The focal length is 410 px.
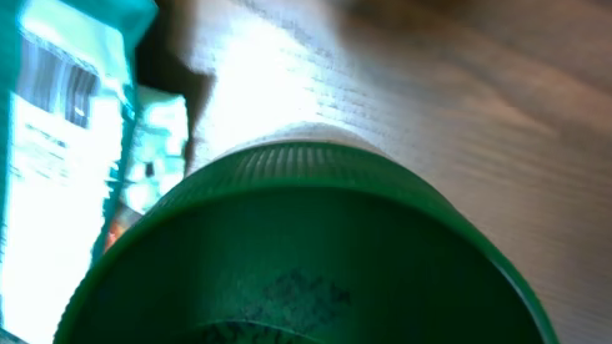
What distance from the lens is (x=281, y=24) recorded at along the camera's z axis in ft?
0.550

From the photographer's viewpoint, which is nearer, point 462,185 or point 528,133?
point 528,133

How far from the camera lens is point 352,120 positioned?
18.7cm

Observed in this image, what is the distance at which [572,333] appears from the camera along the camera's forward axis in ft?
0.773

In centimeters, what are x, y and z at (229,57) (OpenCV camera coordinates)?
(-3.5, -5.1, 18.1)

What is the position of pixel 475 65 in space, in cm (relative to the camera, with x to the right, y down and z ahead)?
(6.7, -4.2, 16.3)

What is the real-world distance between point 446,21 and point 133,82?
124 millimetres

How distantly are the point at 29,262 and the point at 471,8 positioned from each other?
25.3 cm

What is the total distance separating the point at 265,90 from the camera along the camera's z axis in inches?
7.34

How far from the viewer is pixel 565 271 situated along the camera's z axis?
0.212 m

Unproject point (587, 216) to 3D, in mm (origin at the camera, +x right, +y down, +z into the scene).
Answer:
(130, 21, 191)

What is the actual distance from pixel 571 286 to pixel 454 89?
0.131 m

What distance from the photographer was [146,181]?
0.683 feet

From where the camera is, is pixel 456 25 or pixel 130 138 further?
pixel 130 138

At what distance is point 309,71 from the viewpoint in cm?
17.7

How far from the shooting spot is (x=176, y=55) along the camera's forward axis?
185 mm

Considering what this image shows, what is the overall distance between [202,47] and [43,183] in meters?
0.100

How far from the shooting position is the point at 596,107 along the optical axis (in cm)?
16.3

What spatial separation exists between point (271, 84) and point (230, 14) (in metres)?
0.035

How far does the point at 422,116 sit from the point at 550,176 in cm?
6.4
